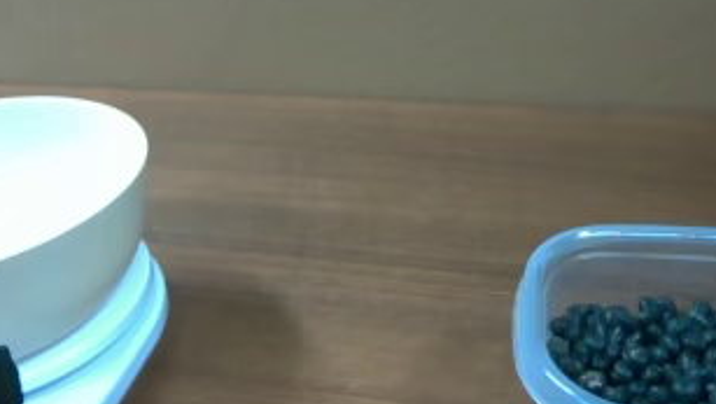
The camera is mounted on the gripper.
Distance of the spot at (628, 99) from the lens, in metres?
That's 0.60 metres.
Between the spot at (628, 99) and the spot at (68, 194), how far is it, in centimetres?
Straight line: 43 centimetres.
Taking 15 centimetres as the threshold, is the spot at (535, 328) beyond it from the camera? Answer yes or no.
yes
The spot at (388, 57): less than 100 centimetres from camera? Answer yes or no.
yes
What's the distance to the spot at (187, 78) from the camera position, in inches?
26 inches, roughly.
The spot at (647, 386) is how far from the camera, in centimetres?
Looks like 28 centimetres.
